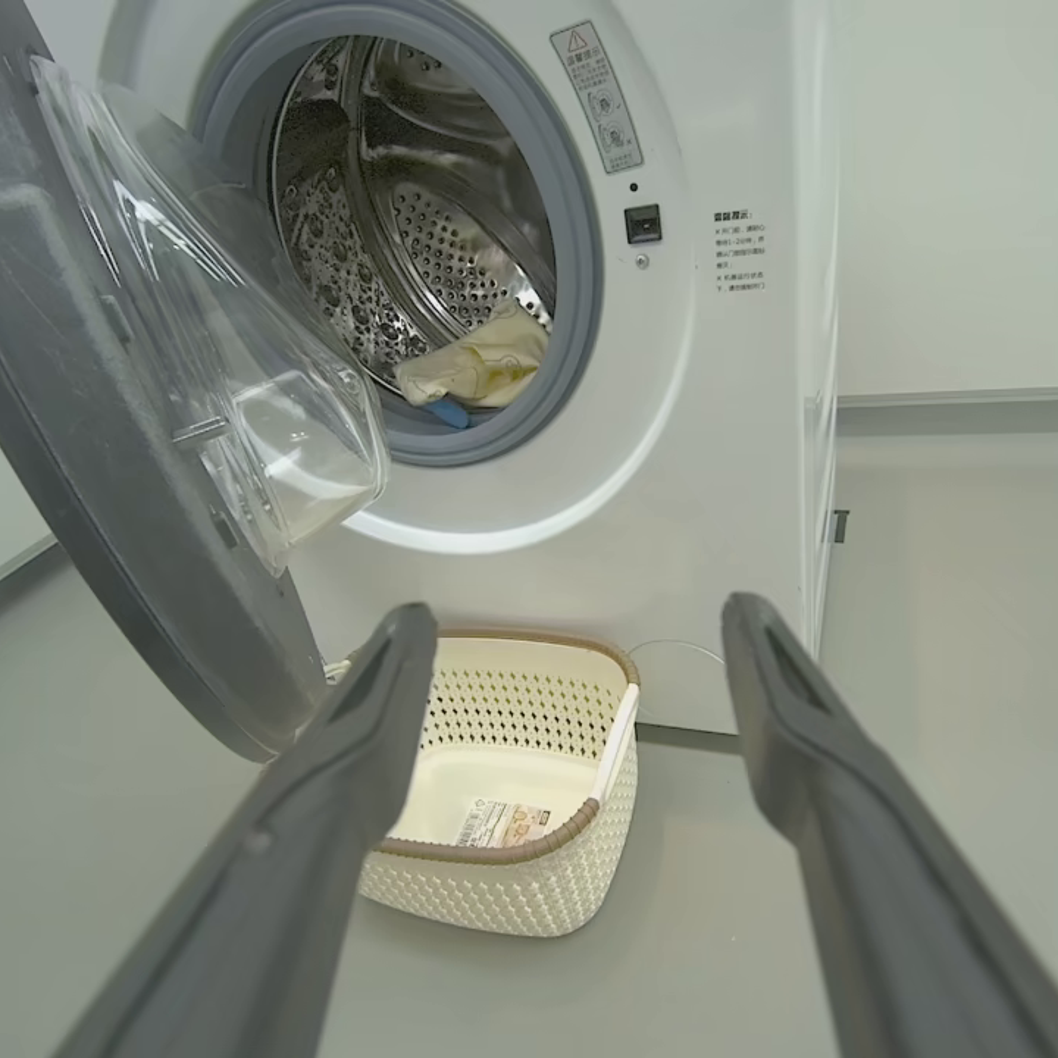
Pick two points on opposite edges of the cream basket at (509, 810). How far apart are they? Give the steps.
Real span ≈ 22.9 cm
Edges: (470, 929), (567, 635)
Span in the image = sqrt((567 - 470)^2 + (929 - 635)^2) = 310 px
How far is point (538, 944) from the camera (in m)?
0.519
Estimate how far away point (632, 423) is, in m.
0.505
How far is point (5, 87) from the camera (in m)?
0.200
